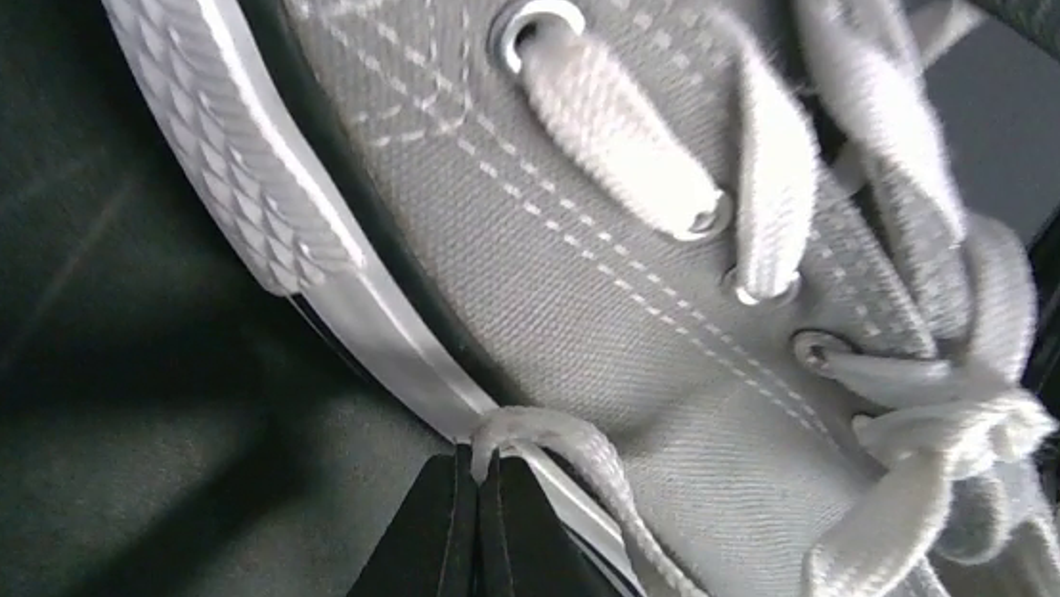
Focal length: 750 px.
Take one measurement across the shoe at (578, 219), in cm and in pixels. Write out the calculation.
Physical size ≈ 7.6 cm
Edge pixels: (331, 333), (919, 63)
Size in the image = sqrt((919 - 331)^2 + (333 - 63)^2) = 647 px
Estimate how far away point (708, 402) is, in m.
0.104
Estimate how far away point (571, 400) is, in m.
0.097
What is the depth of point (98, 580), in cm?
8.7
